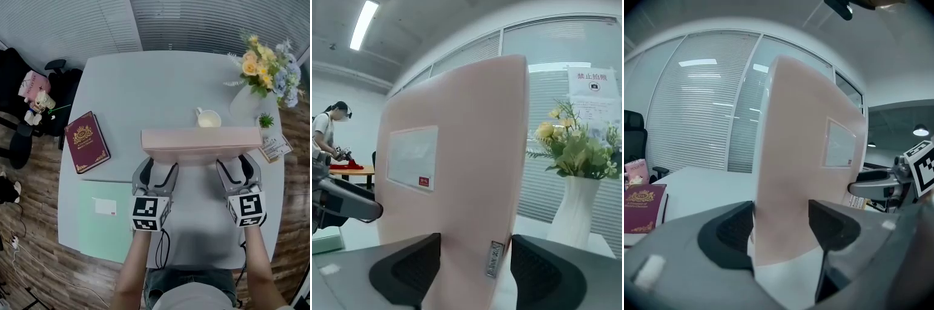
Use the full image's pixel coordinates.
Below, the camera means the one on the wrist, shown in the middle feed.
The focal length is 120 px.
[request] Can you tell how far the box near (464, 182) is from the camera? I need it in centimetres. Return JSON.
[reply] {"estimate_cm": 8.8}
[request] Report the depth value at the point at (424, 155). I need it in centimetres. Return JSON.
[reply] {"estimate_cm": 11.4}
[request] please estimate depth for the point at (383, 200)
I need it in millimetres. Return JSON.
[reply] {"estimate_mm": 136}
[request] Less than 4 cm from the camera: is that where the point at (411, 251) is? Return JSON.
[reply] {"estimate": false}
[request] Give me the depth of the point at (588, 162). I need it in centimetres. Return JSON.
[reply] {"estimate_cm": 16.2}
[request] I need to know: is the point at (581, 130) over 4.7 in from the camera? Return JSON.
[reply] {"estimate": true}
